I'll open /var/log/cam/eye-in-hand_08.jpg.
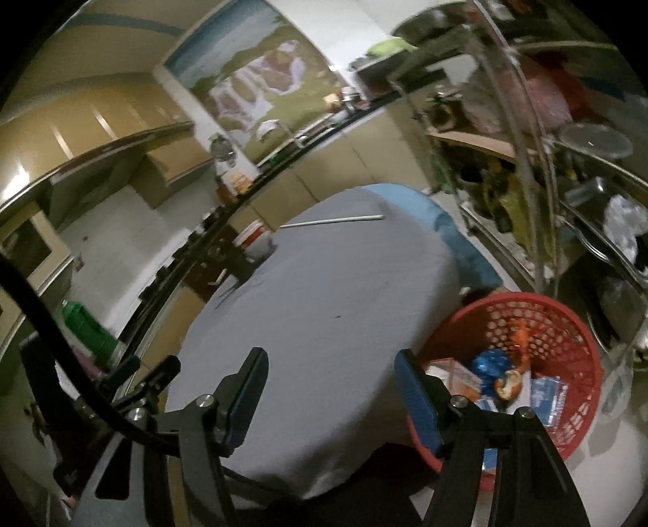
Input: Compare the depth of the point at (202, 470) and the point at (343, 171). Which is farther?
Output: The point at (343, 171), by depth.
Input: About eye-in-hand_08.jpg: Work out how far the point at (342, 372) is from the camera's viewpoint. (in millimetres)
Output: Maybe 294 millimeters.
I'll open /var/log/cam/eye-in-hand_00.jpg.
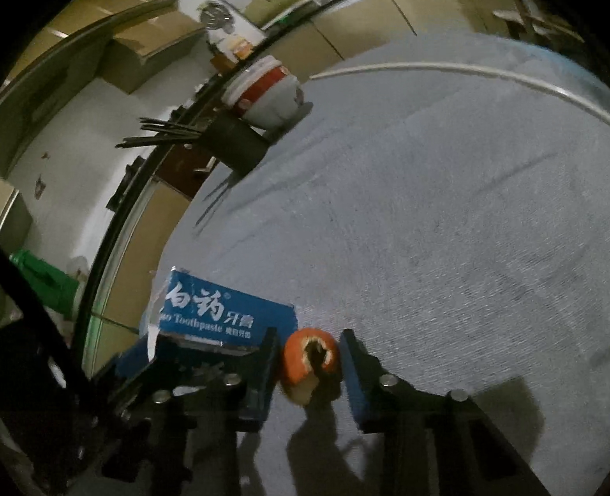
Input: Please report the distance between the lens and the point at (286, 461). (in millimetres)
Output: Somewhere near 110 millimeters.
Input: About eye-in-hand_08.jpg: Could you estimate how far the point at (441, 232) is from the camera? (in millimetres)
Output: Close to 360 millimeters.
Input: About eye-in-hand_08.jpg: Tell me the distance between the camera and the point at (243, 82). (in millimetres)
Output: Around 1577 millimeters.
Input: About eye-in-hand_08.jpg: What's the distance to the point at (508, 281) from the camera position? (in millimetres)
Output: The camera is 837 millimeters from the point at (508, 281).
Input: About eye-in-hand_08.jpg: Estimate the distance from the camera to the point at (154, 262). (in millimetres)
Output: Approximately 1434 millimeters.
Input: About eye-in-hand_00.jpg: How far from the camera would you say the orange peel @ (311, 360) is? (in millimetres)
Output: 106 millimeters or so.
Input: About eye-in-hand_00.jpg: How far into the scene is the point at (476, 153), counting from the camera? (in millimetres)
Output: Estimated at 128 millimeters.
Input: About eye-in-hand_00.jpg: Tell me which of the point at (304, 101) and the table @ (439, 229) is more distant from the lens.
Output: the point at (304, 101)
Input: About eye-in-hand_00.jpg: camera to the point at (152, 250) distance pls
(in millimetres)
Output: It's about 565 millimeters away.
